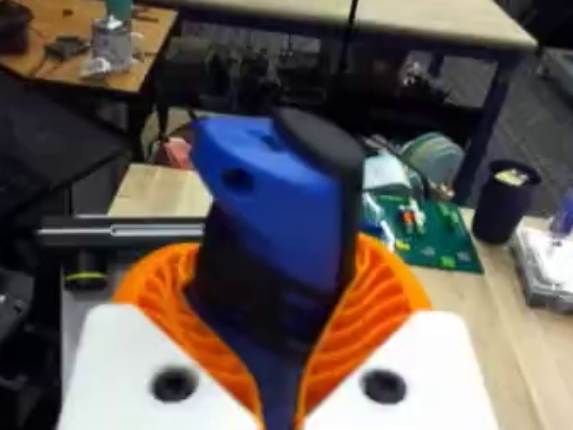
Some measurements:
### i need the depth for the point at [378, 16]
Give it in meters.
about 2.227 meters

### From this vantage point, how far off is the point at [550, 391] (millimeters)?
about 664 millimeters

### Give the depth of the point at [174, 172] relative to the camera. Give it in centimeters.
about 92.1 centimeters

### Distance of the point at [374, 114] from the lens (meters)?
about 2.446 meters

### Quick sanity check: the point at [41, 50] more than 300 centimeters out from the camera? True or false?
false

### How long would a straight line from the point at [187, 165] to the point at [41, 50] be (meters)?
about 0.668 meters

